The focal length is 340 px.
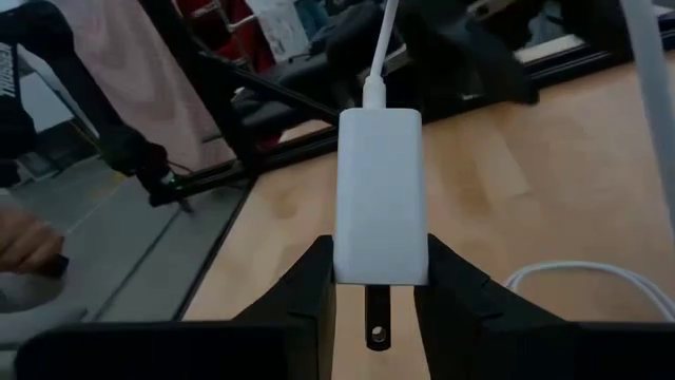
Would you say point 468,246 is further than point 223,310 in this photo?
No

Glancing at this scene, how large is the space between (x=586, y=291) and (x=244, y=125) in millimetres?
525

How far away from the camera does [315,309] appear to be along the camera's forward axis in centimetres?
6.1

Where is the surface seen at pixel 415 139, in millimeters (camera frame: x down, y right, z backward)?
(-13, 19, -89)

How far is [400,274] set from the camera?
3.22 inches

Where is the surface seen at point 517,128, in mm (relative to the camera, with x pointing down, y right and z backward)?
(-83, 235, -453)

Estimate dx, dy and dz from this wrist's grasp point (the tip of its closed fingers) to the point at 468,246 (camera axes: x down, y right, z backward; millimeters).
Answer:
(35, 111, -216)

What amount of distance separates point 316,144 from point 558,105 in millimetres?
375

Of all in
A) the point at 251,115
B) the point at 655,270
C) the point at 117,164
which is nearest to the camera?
the point at 655,270

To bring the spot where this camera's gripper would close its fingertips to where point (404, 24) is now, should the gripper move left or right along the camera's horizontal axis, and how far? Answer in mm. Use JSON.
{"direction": "right", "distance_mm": 25}

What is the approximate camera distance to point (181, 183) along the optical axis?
2.329 feet

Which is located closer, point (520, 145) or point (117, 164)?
point (520, 145)

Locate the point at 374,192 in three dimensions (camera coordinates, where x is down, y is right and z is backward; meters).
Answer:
(0.001, 0.008, -0.085)

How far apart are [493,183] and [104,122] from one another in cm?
64.8

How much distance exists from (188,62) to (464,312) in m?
0.579

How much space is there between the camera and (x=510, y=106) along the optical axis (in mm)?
502

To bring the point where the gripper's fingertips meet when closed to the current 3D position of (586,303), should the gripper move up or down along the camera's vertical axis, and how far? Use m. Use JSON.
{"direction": "down", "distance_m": 0.063}

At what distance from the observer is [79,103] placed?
57.8 cm

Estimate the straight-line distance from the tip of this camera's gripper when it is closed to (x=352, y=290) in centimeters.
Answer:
23.9

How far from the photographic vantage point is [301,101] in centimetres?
59.2

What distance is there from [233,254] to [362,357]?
25.0 cm

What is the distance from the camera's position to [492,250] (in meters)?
0.311

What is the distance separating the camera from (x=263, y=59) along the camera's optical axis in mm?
2014

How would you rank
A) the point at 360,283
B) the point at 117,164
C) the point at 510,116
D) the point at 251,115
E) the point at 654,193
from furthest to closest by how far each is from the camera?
the point at 251,115, the point at 117,164, the point at 510,116, the point at 654,193, the point at 360,283

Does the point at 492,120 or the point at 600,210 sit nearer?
the point at 600,210

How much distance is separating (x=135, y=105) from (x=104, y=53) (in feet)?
1.011

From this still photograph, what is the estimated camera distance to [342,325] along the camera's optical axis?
306mm
